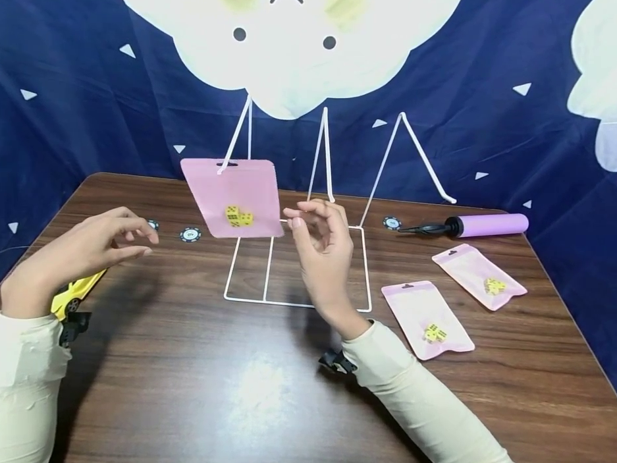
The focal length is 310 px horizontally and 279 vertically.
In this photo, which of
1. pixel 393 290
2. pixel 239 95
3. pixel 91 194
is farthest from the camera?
pixel 91 194

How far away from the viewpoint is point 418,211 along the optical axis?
29.11 inches

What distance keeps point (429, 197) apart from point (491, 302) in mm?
282

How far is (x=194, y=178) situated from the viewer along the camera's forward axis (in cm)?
34.7

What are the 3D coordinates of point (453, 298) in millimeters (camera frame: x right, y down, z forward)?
(265, 136, 586)

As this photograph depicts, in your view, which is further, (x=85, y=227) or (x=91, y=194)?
(x=91, y=194)

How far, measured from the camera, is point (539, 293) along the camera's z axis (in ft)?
2.042

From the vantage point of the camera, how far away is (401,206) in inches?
29.01

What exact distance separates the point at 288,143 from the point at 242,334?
405 mm

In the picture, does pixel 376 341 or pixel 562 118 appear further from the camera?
pixel 562 118

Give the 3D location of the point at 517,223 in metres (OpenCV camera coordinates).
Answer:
(0.447, -0.020, 0.691)

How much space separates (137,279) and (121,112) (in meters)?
0.359

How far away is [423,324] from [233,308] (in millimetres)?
324

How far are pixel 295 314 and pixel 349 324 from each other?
0.185m

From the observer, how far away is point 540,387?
50.0cm

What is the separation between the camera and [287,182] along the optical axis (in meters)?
0.706

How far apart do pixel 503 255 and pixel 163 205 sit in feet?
2.410

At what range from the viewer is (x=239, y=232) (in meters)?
0.416

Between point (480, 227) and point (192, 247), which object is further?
point (480, 227)

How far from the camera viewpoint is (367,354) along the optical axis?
0.352 meters

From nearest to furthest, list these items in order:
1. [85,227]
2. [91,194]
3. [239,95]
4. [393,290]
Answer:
[85,227]
[239,95]
[393,290]
[91,194]

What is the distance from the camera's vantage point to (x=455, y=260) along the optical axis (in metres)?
0.645

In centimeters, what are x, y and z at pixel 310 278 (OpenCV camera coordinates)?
(0.2, 6.0, 35.7)
